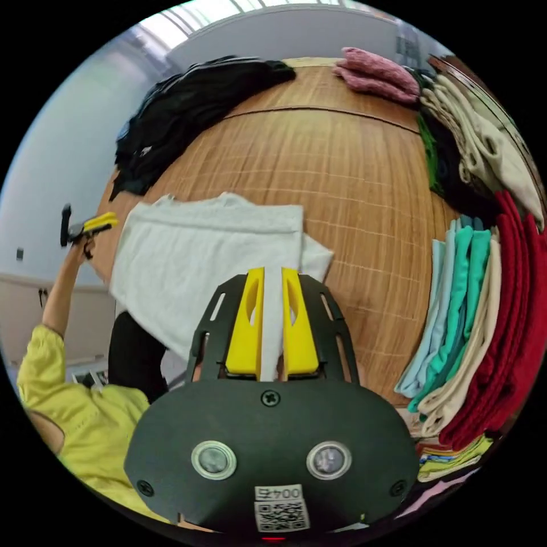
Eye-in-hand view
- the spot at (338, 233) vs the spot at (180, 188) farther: spot at (180, 188)
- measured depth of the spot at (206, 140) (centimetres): 43.2
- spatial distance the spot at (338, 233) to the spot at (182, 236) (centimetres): 37.4
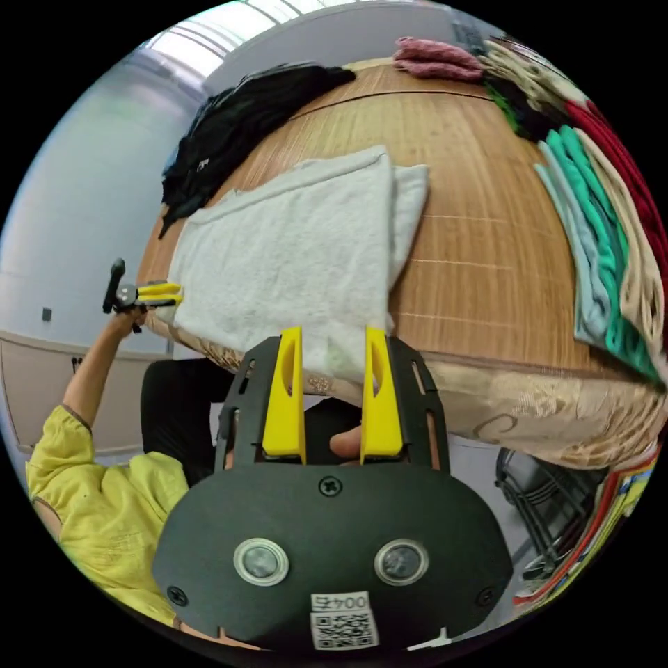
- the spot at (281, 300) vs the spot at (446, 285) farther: spot at (281, 300)
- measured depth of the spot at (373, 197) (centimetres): 20.8
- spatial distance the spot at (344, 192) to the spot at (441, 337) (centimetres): 25.2
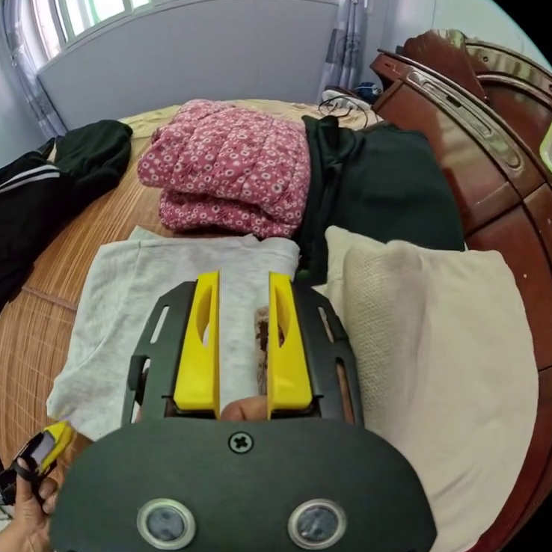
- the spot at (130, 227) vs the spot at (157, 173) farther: spot at (130, 227)
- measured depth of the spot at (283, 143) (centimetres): 34.5
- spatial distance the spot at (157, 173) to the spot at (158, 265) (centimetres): 18.4
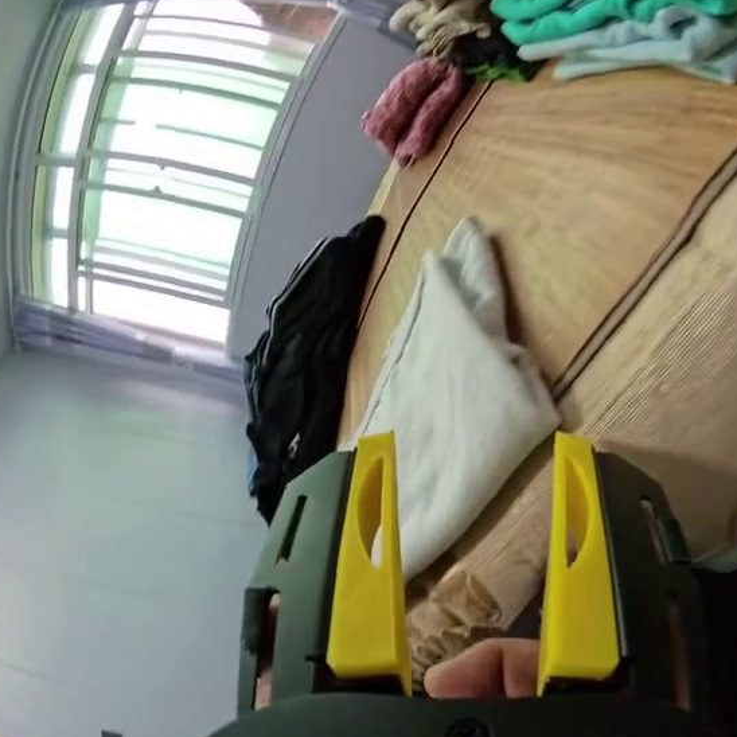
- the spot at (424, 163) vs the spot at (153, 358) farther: spot at (153, 358)
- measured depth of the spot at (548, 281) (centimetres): 27.3
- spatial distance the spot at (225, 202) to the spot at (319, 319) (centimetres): 199.4
